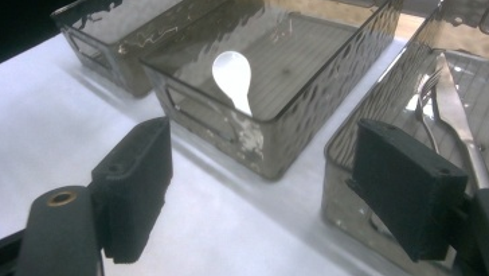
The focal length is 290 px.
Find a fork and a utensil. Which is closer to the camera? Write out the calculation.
Fork: at (425, 89), depth ≈ 29.2 cm
Utensil: at (231, 65), depth ≈ 32.9 cm
Compare the depths: 29.2 < 32.9
Closer to the camera: fork
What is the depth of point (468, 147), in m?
0.237
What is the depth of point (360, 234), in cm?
19.2
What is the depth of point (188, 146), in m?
0.287
